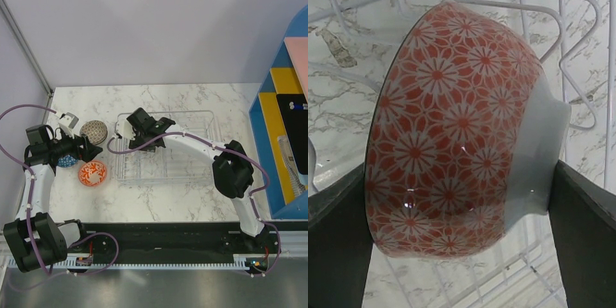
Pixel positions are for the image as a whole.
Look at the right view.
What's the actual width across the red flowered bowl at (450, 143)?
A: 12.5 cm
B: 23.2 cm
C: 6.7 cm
C
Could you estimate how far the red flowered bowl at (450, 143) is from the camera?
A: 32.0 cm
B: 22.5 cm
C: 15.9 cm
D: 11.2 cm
D
